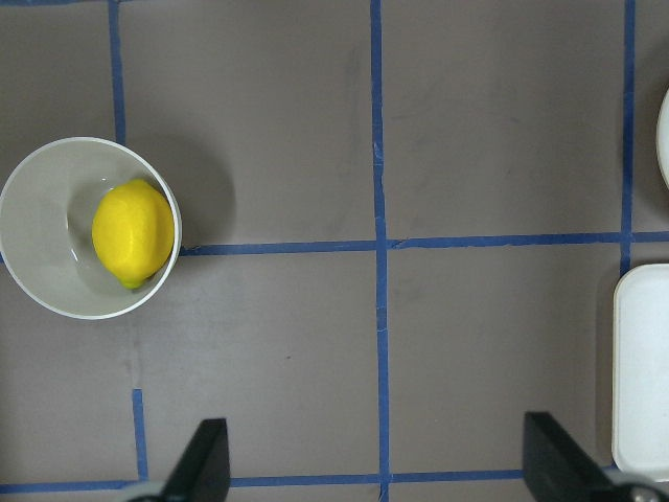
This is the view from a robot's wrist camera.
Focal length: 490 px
Query: What's the remaining forward stroke to the bowl @ (52,194) (centimeters)?
Result: ~28.3 cm
Query: How much left-right adjustment before the fingers are lined up with the bowl @ (52,194) (centimeters)?
Result: 26.7 cm to the left
Query: vertical distance from gripper axis to the bowl @ (52,194) (end-effector frame) (centimeters)?
Result: 7.8 cm up
